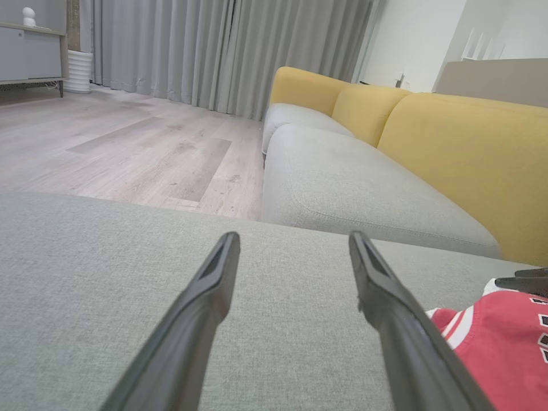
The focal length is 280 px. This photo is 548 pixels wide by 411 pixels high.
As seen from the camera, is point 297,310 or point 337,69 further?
point 337,69

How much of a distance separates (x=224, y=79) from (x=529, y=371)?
3588 mm

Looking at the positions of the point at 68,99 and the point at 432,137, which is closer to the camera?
the point at 432,137

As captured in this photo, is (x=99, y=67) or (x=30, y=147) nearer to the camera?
(x=30, y=147)

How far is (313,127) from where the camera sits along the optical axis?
1.51 meters

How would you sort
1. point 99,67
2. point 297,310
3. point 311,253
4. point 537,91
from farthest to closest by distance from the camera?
point 99,67, point 537,91, point 311,253, point 297,310

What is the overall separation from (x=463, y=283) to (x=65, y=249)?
451mm

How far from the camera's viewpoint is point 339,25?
312.3 cm

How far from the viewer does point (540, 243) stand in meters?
0.60

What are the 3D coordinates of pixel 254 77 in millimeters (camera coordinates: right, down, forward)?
(-223, -1481, 3325)

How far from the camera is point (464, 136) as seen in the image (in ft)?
3.00

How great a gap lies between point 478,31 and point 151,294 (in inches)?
82.86

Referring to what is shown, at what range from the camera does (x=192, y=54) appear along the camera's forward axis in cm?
321.8

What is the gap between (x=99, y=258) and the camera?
0.26 metres

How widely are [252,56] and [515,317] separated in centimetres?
353.9

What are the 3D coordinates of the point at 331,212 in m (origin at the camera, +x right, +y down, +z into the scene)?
(0.123, 0.016, 0.586)

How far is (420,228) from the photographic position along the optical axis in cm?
60.5

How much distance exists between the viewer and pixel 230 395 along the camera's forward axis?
0.17 m

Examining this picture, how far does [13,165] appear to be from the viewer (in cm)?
117.0

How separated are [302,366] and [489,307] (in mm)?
174

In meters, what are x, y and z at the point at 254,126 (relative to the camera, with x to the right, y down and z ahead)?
(-0.204, -0.839, 3.037)

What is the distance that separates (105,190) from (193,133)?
3.941 ft

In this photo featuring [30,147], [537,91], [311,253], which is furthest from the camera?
[30,147]
